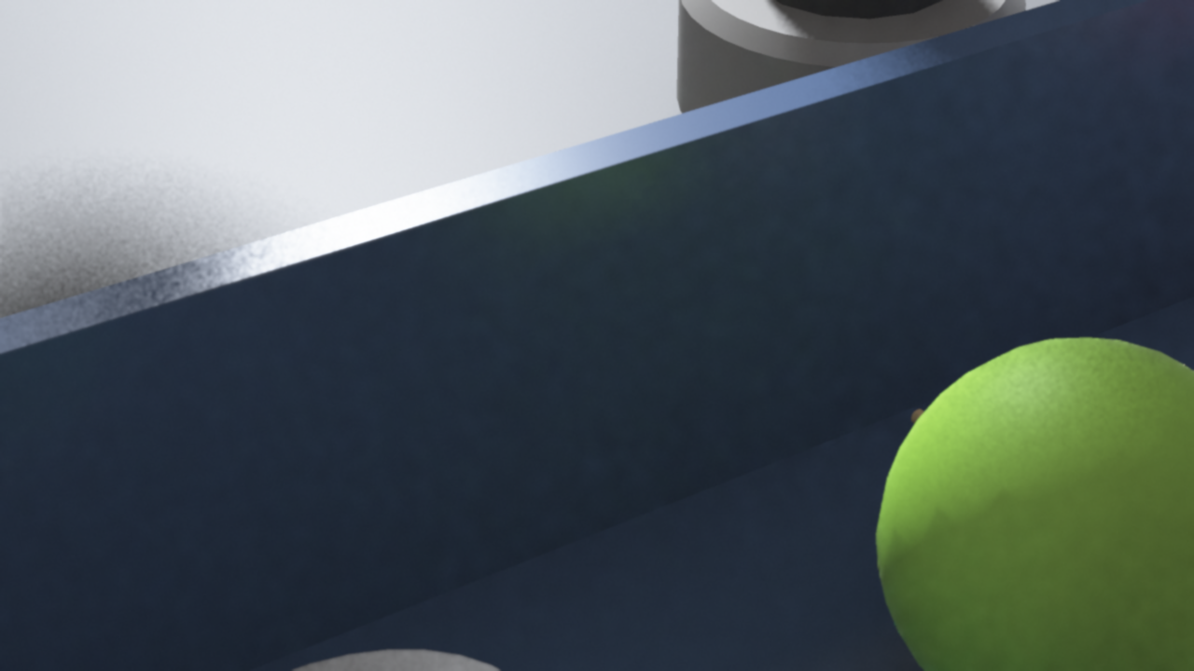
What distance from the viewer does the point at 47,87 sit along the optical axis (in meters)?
0.531

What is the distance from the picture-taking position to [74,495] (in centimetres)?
31.6

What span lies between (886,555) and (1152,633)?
0.041 m

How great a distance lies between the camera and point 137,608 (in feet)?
1.089

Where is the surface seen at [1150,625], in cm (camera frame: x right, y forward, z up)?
(7.7, 30.2, -4.0)

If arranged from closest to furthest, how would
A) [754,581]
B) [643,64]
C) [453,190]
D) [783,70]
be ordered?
1. [453,190]
2. [754,581]
3. [783,70]
4. [643,64]

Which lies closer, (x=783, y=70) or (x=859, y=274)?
(x=859, y=274)

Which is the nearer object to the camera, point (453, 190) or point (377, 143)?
point (453, 190)

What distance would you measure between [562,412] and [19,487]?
0.305ft

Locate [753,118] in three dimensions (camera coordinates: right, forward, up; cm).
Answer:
(2.5, 35.5, 3.5)

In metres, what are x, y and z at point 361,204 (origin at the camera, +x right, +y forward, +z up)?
(-0.052, 0.483, 0.029)

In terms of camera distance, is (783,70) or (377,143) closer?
(783,70)

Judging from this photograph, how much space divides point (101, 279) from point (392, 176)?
0.237ft

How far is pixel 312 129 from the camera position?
513mm

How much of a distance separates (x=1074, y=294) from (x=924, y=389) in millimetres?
37

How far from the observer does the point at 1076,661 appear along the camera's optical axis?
0.999 ft

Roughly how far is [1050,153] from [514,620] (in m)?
0.131

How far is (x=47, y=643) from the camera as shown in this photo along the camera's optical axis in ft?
1.069

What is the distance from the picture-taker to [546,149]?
50.4 cm

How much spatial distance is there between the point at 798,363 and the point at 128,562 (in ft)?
0.413

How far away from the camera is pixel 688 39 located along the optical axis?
496 mm

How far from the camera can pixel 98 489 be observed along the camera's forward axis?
1.042ft

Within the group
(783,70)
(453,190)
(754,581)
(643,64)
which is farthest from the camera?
(643,64)
